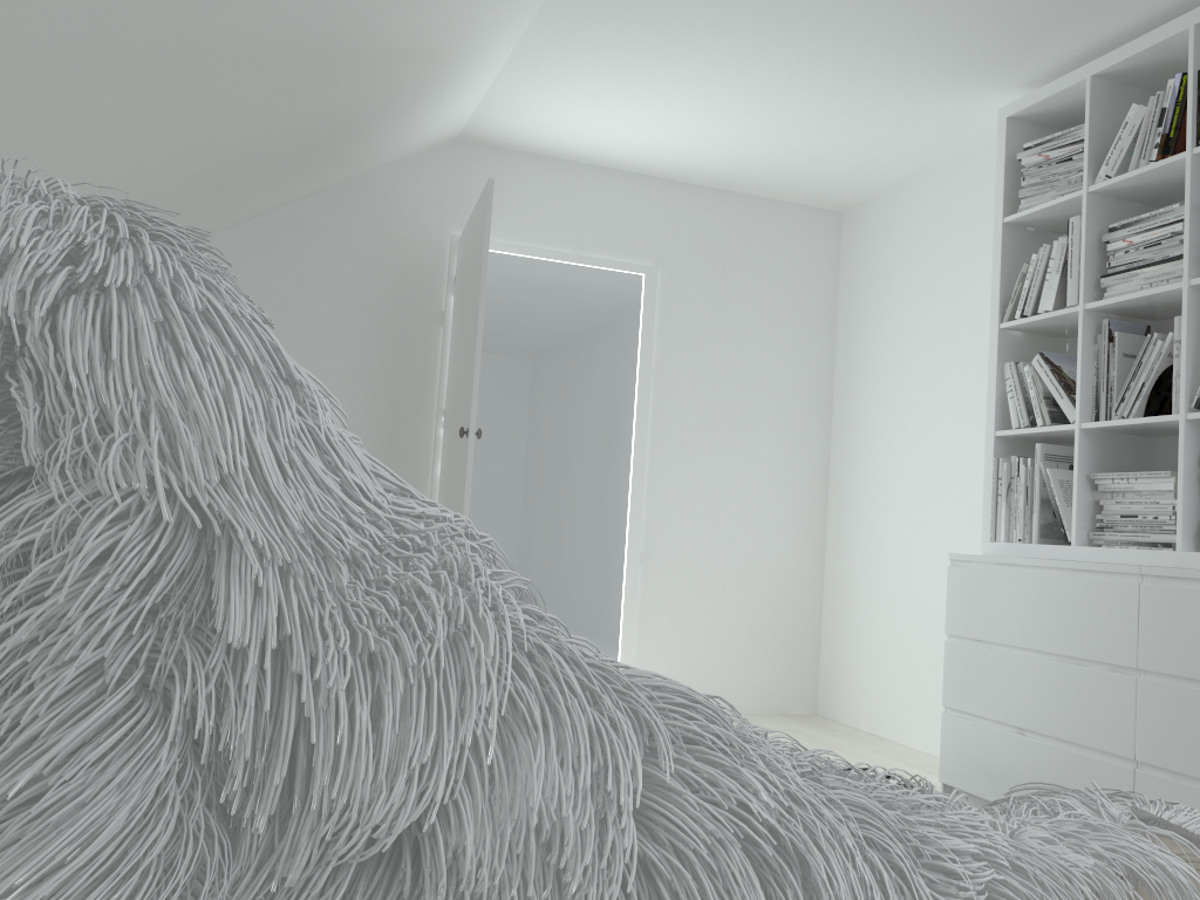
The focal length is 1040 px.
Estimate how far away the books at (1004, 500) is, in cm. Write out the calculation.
Edges: (1005, 459), (1003, 541)
Physical span ~ 28.0 cm
Span in pixels = sqrt((1005 - 1003)**2 + (541 - 459)**2) = 82 px
Distance from the camera = focal length * physical span / span in pixels = 1040 * 28.0 / 82 = 355.1 cm
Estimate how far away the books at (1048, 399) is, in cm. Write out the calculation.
Edges: (1031, 367), (1066, 423)
Physical span ~ 21.9 cm
Span in pixels = sqrt((1066 - 1031)**2 + (423 - 367)**2) = 66 px
Distance from the camera = focal length * physical span / span in pixels = 1040 * 21.9 / 66 = 345.1 cm
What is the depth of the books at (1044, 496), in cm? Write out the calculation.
Edges: (1055, 444), (1051, 544)
Physical span ~ 33.0 cm
Span in pixels = sqrt((1055 - 1051)**2 + (544 - 444)**2) = 100 px
Distance from the camera = focal length * physical span / span in pixels = 1040 * 33.0 / 100 = 343.2 cm
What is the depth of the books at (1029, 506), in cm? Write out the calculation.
Edges: (1031, 458), (1026, 543)
Physical span ~ 28.2 cm
Span in pixels = sqrt((1031 - 1026)**2 + (543 - 458)**2) = 85 px
Distance from the camera = focal length * physical span / span in pixels = 1040 * 28.2 / 85 = 345.0 cm
